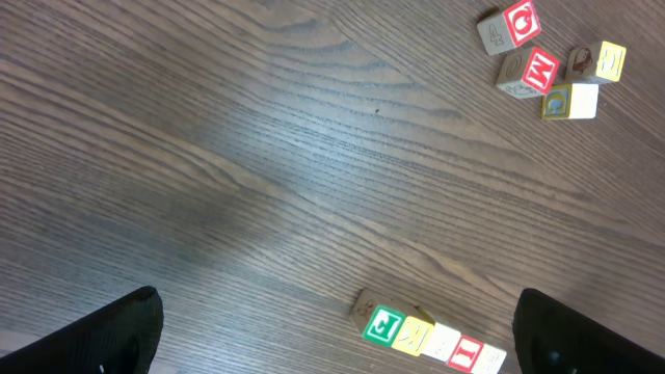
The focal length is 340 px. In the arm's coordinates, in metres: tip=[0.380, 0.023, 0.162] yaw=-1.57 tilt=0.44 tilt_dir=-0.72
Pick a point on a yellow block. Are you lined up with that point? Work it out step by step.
Yellow block: at (409, 343)
Going straight down, the gripper lands at: (265, 204)
Gap right in the picture ≈ 0.112 m
Gap up in the picture ≈ -0.116 m
Picture right, in the arm's axes = (cos(yaw), sin(yaw)) = (cos(-1.57), sin(-1.57)) = (0.001, -1.000)
Picture up, in the arm's axes = (-sin(yaw), cos(yaw)) = (1.000, 0.001)
Move = gap right * picture right + gap up * picture up = 0.112 * (0.001, -1.000) + (-0.116) * (1.000, 0.001) = (-0.116, -0.112) m
Target = tip + move = (0.380, 0.023) + (-0.116, -0.112) = (0.264, -0.089) m
Length of the move = sqrt((-0.116)^2 + (-0.112)^2) = 0.161 m
Lined up (within 0.02 m)? 0.161 >= 0.02, so no
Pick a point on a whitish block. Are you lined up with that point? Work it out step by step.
Whitish block: at (572, 99)
Going straight down, the gripper lands at: (265, 204)
Gap right in the picture ≈ 0.260 m
Gap up in the picture ≈ 0.087 m
Picture right, in the arm's axes = (cos(yaw), sin(yaw)) = (cos(-1.57), sin(-1.57)) = (0.001, -1.000)
Picture up, in the arm's axes = (-sin(yaw), cos(yaw)) = (1.000, 0.001)
Move = gap right * picture right + gap up * picture up = 0.260 * (0.001, -1.000) + 0.087 * (1.000, 0.001) = (0.087, -0.260) m
Target = tip + move = (0.380, 0.023) + (0.087, -0.260) = (0.467, -0.237) m
Length of the move = sqrt(0.087^2 + (-0.260)^2) = 0.274 m
Lined up (within 0.02 m)? 0.274 >= 0.02, so no
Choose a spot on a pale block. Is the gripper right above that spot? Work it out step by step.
Pale block: at (527, 74)
Going straight down, the gripper lands at: (265, 204)
Gap right in the picture ≈ 0.208 m
Gap up in the picture ≈ 0.104 m
Picture right, in the arm's axes = (cos(yaw), sin(yaw)) = (cos(-1.57), sin(-1.57)) = (0.001, -1.000)
Picture up, in the arm's axes = (-sin(yaw), cos(yaw)) = (1.000, 0.001)
Move = gap right * picture right + gap up * picture up = 0.208 * (0.001, -1.000) + 0.104 * (1.000, 0.001) = (0.104, -0.208) m
Target = tip + move = (0.380, 0.023) + (0.104, -0.208) = (0.484, -0.185) m
Length of the move = sqrt(0.104^2 + (-0.208)^2) = 0.233 m
Lined up (within 0.02 m)? 0.233 >= 0.02, so no
